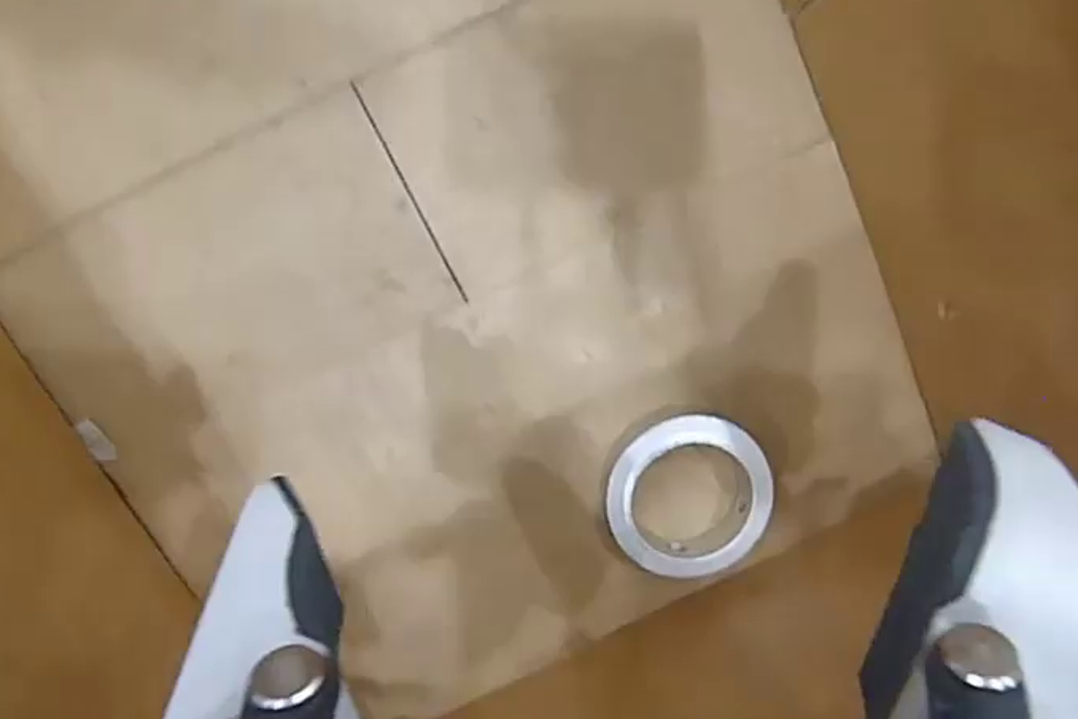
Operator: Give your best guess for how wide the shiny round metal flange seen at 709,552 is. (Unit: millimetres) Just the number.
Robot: 51
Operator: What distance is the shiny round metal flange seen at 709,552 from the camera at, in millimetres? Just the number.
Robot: 240
